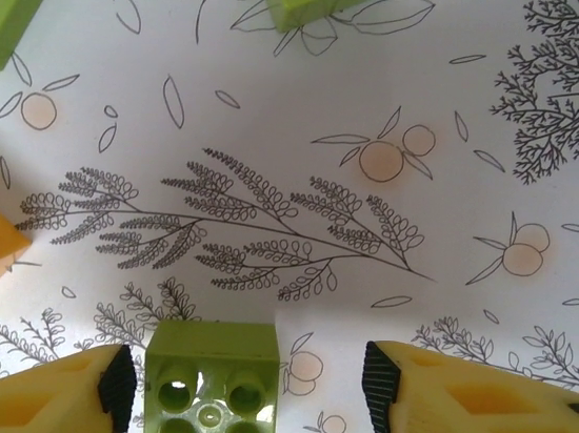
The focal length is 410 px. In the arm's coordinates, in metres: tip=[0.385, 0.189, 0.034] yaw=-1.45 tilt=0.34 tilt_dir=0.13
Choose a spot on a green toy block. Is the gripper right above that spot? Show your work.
Green toy block: pixel (213, 371)
Where the gripper would land: (250, 360)
Error right in the image ≈ -0.009 m
Error up in the image ≈ -0.003 m
Image right, in the arm's axes = (cos(yaw), sin(yaw)) = (cos(-1.45), sin(-1.45)) = (0.121, -0.993)
Image up, in the arm's axes = (-sin(yaw), cos(yaw)) = (0.993, 0.121)
Move = error right × image right + error up × image up = -0.009 × (0.121, -0.993) + (-0.003) × (0.993, 0.121) = (-0.004, 0.009) m
Goal = tip + move = (0.385, 0.189) + (-0.004, 0.009) = (0.381, 0.198) m
Distance to move = √((-0.004)² + 0.009²) = 0.010 m
Lined up (within 0.02 m)? 0.010 < 0.02, so yes
